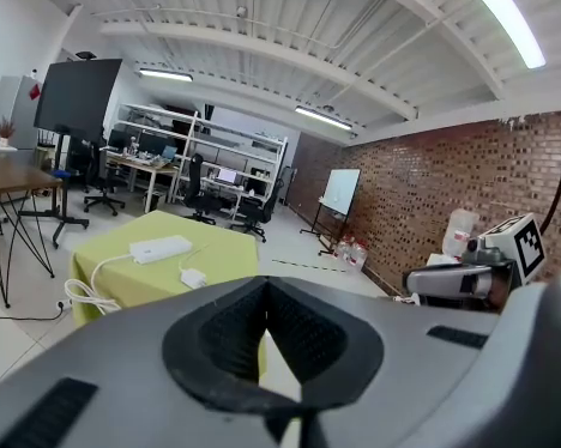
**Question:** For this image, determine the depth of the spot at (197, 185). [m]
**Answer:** 2.57 m

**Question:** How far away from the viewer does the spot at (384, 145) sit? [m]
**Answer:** 3.10 m

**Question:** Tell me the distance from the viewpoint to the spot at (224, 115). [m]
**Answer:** 5.21 m

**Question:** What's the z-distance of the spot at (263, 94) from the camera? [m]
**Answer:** 3.23 m

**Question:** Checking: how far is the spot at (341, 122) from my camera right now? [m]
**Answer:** 3.10 m

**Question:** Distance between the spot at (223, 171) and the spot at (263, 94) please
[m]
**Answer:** 1.94 m

